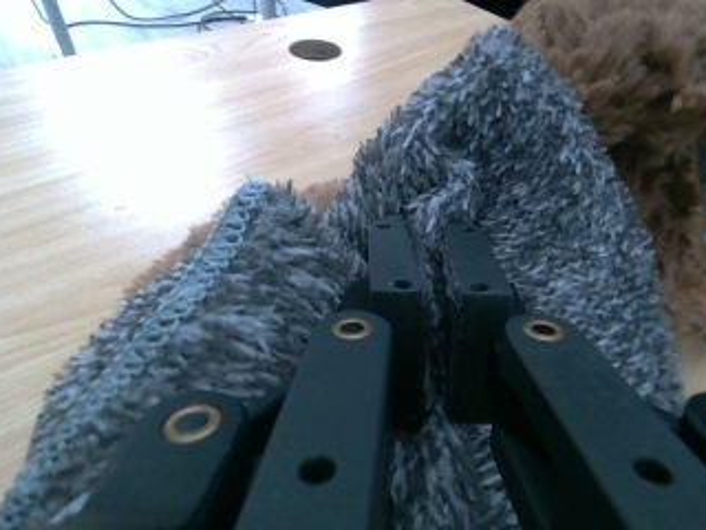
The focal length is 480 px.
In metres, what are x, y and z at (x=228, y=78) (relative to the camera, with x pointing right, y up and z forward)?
(-0.101, 0.153, 0.401)

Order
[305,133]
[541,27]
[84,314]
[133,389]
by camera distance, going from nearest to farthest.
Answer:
1. [133,389]
2. [541,27]
3. [84,314]
4. [305,133]

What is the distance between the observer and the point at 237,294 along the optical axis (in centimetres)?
10.3

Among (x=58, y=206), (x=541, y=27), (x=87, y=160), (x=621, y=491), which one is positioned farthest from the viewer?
(x=87, y=160)

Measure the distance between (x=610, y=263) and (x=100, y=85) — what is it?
39.3cm

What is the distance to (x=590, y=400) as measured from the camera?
2.32 inches

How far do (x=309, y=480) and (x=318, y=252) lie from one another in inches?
2.77

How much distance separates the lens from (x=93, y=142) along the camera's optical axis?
32.7 centimetres

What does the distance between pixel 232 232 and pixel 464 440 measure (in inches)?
2.70

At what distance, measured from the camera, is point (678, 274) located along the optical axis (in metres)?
0.214

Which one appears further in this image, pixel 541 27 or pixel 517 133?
pixel 541 27

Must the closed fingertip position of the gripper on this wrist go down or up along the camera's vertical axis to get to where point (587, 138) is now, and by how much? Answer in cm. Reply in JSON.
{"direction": "up", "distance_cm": 3.4}

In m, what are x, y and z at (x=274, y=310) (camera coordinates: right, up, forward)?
(-0.016, -0.010, 0.103)

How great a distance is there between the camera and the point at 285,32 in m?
0.476

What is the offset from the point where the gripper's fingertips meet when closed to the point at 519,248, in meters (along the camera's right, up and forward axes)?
(0.031, 0.000, 0.018)

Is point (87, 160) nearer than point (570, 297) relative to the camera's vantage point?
No

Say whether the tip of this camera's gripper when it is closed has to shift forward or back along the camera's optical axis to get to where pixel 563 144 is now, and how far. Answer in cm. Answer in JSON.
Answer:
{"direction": "forward", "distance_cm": 2.7}

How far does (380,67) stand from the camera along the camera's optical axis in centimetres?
43.5

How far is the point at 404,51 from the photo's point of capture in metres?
0.462

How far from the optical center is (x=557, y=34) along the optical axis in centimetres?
18.6

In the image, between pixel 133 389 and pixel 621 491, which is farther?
pixel 133 389

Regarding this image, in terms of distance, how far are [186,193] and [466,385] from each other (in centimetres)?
25.1

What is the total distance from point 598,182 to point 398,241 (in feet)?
0.230

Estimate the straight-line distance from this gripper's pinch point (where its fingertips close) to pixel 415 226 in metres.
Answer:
0.007

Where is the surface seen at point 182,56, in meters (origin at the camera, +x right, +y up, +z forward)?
(-0.147, 0.180, 0.425)

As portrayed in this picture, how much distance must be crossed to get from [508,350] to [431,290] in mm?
27

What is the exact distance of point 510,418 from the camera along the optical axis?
7.7 cm
